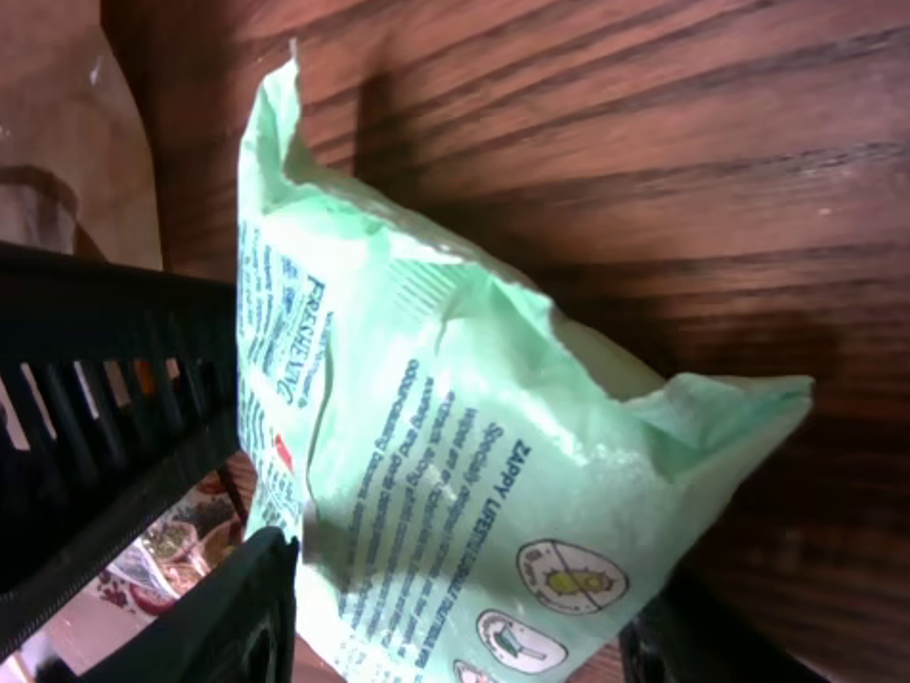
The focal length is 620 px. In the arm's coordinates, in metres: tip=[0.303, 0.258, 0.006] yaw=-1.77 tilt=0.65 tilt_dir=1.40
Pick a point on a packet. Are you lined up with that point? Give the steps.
Packet: at (499, 475)
Where the gripper would land if it went straight down: (473, 563)
Gap right in the picture ≈ 0.012 m
Gap up in the picture ≈ 0.029 m
Picture right, in the arm's axes = (cos(yaw), sin(yaw)) = (cos(-1.77), sin(-1.77)) = (-0.198, -0.980)
Picture up, in the arm's axes = (-sin(yaw), cos(yaw)) = (0.980, -0.198)
Move = gap right · picture right + gap up · picture up = 0.012 · (-0.198, -0.980) + 0.029 · (0.980, -0.198) = (0.026, -0.018) m
Goal = tip + move = (0.303, 0.258) + (0.026, -0.018) = (0.329, 0.240) m
Distance to move = √(0.026² + (-0.018)²) = 0.032 m
Lined up (within 0.02 m)? 0.032 ≥ 0.02, so no
